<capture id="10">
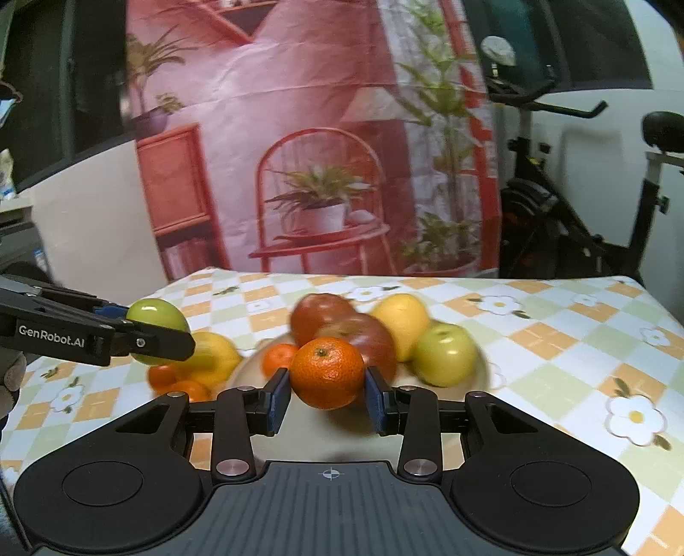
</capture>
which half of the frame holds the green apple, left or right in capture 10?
right
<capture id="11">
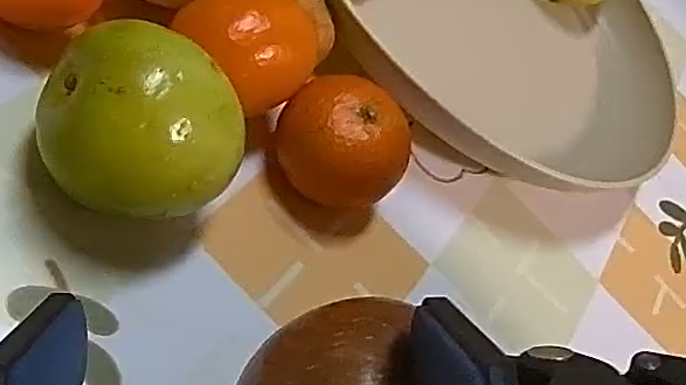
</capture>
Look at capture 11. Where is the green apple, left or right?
left
